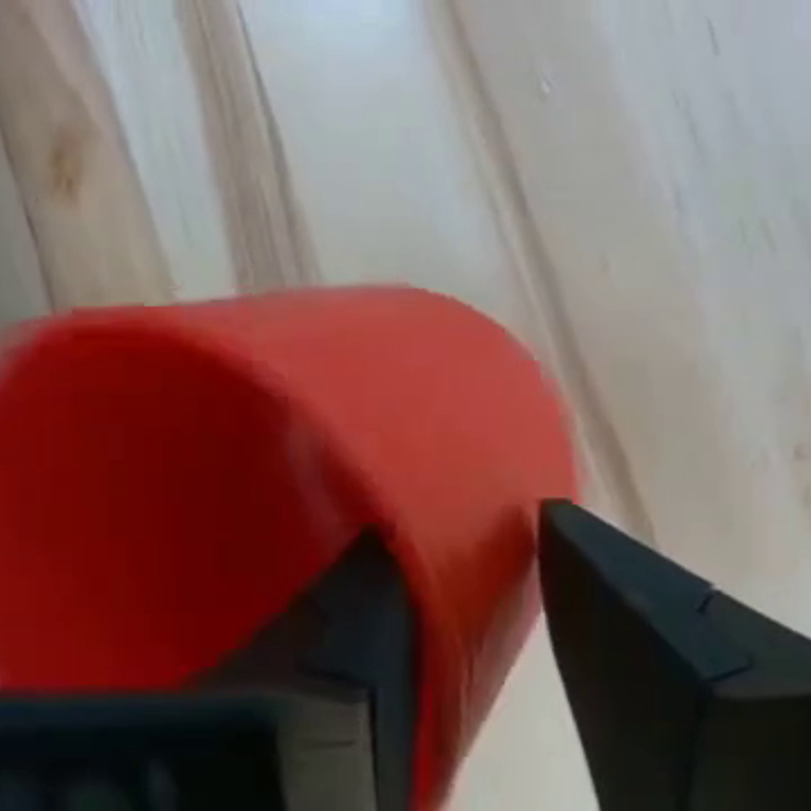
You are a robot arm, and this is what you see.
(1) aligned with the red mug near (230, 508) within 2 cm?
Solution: No.
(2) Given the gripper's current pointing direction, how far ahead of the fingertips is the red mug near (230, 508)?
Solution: 2.0 cm or so.
